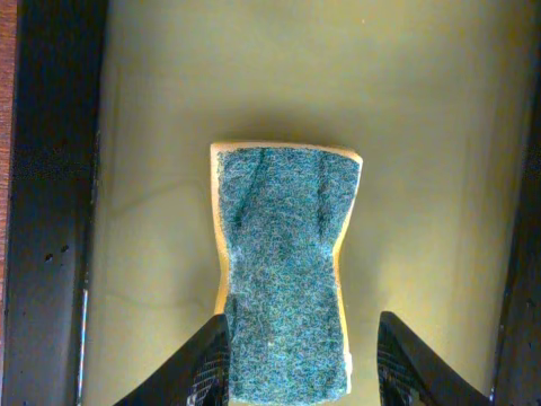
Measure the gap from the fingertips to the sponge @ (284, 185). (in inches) Something like 2.0 in.
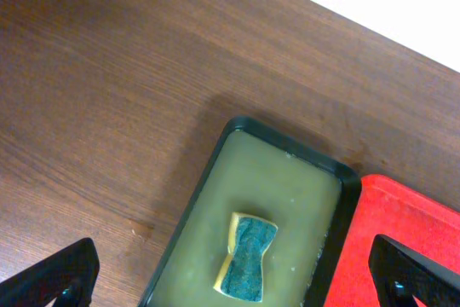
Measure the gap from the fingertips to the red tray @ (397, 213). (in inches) Something like 14.8 in.
